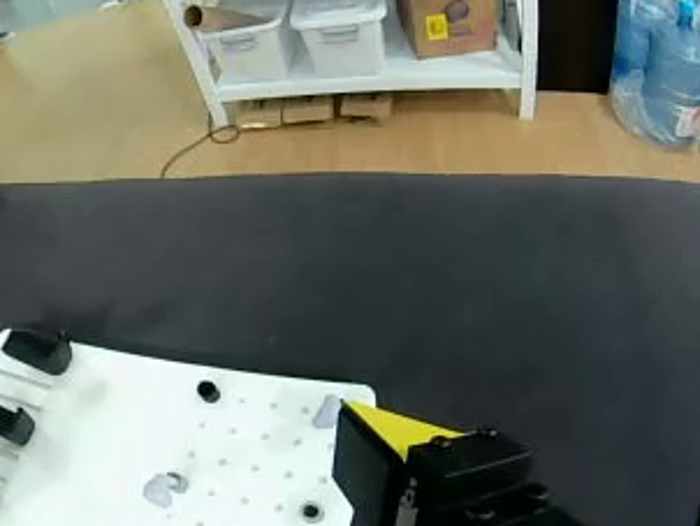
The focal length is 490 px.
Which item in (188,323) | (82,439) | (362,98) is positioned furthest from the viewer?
(362,98)

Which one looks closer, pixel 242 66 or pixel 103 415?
pixel 103 415

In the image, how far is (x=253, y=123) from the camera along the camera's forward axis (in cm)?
172.5

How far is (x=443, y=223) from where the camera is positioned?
0.36 metres

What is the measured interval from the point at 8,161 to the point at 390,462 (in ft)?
8.03

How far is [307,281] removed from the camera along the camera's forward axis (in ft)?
1.12

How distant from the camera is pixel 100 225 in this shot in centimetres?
40.3

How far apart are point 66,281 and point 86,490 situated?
0.20 meters

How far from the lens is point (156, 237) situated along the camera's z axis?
1.266 ft

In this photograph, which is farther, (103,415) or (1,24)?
(1,24)

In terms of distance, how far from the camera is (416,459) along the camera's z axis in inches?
3.16

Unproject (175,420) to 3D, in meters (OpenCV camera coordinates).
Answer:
(-0.102, 0.098, 0.276)

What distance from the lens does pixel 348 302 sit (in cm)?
32.8

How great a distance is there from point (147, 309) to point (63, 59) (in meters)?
3.00

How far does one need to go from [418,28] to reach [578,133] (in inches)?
25.43

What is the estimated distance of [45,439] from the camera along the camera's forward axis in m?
0.27

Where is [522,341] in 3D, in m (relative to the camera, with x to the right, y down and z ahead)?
(0.112, 0.048, 0.296)

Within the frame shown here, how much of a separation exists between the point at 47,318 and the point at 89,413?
4.43 inches

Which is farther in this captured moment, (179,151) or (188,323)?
(179,151)

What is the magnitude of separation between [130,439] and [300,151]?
4.740ft

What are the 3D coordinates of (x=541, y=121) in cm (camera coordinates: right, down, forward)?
(70.2, -46.1, 158.5)

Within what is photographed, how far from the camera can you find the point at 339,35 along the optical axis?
1.45m

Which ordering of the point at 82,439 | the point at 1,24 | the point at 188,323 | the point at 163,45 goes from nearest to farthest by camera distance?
the point at 82,439 → the point at 188,323 → the point at 163,45 → the point at 1,24
